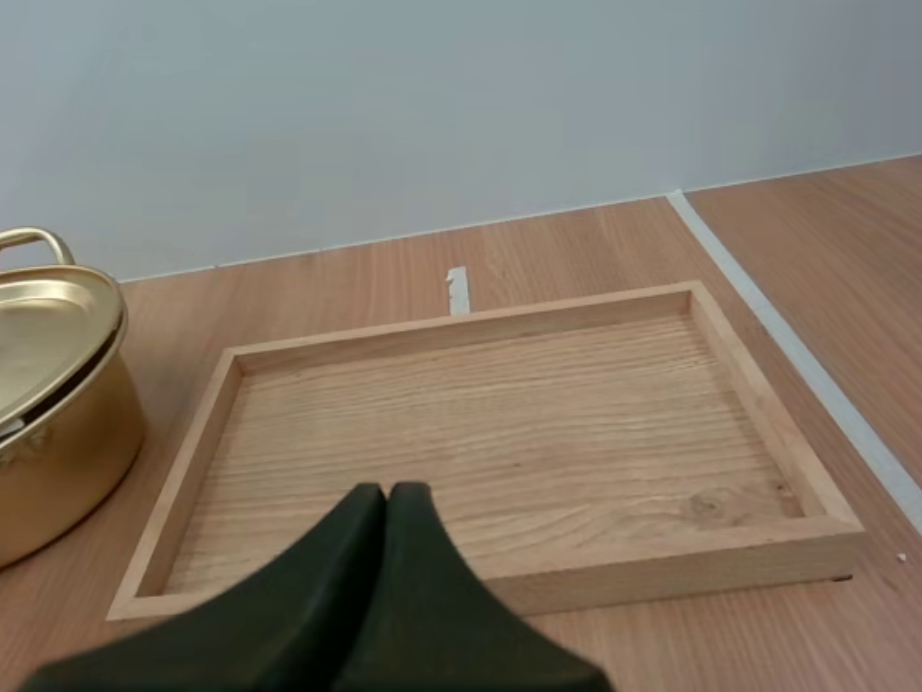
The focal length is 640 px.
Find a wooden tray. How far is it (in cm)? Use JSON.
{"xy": [606, 447], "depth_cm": 27.3}
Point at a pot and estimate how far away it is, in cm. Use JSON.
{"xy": [35, 406], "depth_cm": 25.5}
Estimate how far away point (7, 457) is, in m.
0.25
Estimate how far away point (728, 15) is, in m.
0.40
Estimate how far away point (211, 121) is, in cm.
42.4
